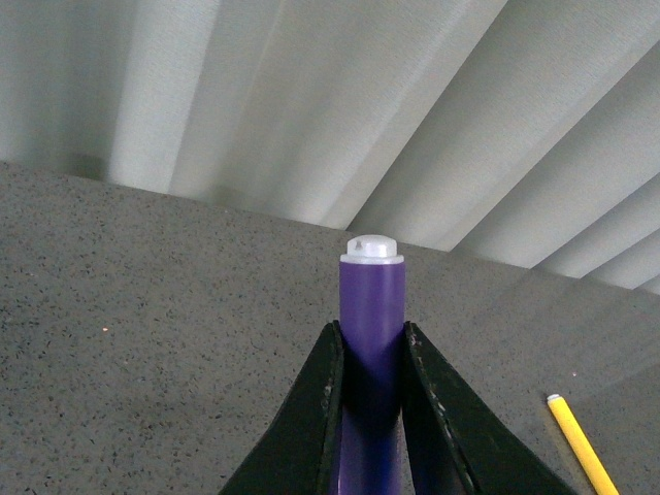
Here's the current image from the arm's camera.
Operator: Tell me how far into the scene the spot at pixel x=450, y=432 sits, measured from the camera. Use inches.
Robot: About 2.5 in from the camera.
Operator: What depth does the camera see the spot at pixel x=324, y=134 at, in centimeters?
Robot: 37.8 cm.
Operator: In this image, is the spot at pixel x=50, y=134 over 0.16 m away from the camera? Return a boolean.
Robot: True
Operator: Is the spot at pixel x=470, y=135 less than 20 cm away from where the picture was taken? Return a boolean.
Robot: False
